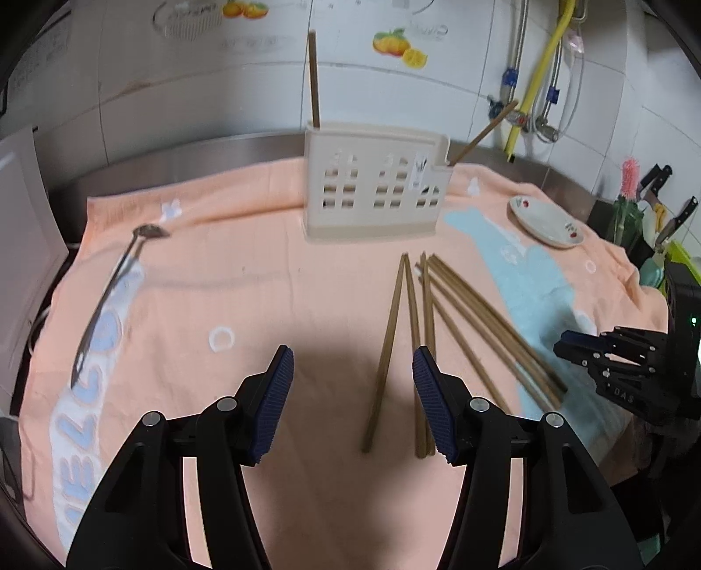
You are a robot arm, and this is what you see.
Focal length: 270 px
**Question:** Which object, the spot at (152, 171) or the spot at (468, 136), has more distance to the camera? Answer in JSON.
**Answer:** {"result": "spot at (468, 136)"}

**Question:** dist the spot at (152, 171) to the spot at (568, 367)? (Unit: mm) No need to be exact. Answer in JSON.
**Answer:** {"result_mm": 608}

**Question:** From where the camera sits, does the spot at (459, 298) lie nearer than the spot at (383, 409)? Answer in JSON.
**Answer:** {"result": false}

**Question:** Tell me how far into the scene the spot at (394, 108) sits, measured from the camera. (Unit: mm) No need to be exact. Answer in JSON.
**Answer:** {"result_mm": 379}

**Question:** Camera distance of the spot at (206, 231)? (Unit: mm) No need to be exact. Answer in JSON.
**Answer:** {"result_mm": 325}

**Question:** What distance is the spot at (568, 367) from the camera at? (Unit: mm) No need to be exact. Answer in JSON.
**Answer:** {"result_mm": 226}

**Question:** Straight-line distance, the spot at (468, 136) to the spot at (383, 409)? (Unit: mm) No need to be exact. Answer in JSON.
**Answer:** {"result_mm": 516}

